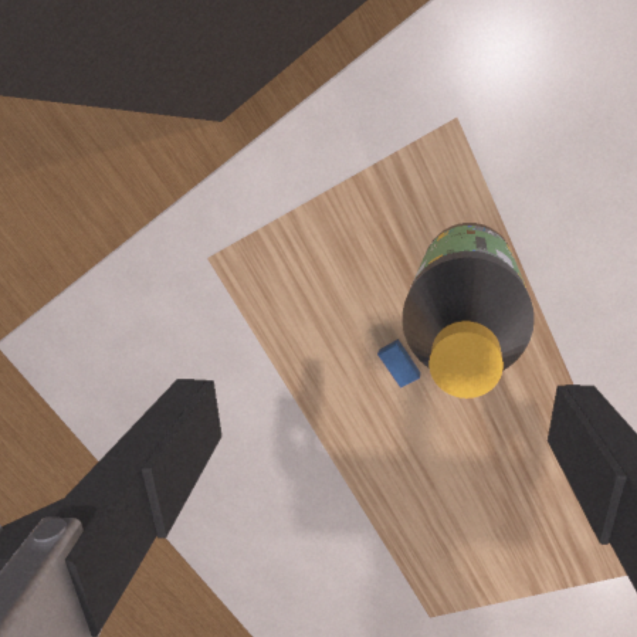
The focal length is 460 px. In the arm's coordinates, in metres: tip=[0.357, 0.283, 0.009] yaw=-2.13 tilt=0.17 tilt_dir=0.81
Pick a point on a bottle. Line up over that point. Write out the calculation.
Bottle: pixel (466, 302)
Where the gripper would land: (419, 304)
Gap right in the image ≈ 0.023 m
Gap up in the image ≈ 0.007 m
Image right, in the arm's axes = (cos(yaw), sin(yaw)) = (cos(-2.13), sin(-2.13)) = (-0.531, -0.848)
Image up, in the arm's axes = (-sin(yaw), cos(yaw)) = (0.848, -0.531)
Move = gap right × image right + gap up × image up = 0.023 × (-0.531, -0.848) + 0.007 × (0.848, -0.531) = (-0.006, -0.023) m
Goal = tip + move = (0.357, 0.283) + (-0.006, -0.023) = (0.351, 0.260) m
Distance to move = √((-0.006)² + (-0.023)²) = 0.024 m
Lined up before moving (within 0.02 m)? 0.024 ≥ 0.02, so no
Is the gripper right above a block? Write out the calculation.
Block: pixel (399, 363)
Where the gripper would land: (419, 304)
Gap right in the image ≈ -0.025 m
Gap up in the image ≈ -0.091 m
Image right, in the arm's axes = (cos(yaw), sin(yaw)) = (cos(-2.13), sin(-2.13)) = (-0.531, -0.848)
Image up, in the arm's axes = (-sin(yaw), cos(yaw)) = (0.848, -0.531)
Move = gap right × image right + gap up × image up = -0.025 × (-0.531, -0.848) + (-0.091) × (0.848, -0.531) = (-0.064, 0.070) m
Goal = tip + move = (0.357, 0.283) + (-0.064, 0.070) = (0.293, 0.353) m
Distance to move = √((-0.064)² + 0.070²) = 0.095 m
Lined up (within 0.02 m)? 0.095 ≥ 0.02, so no
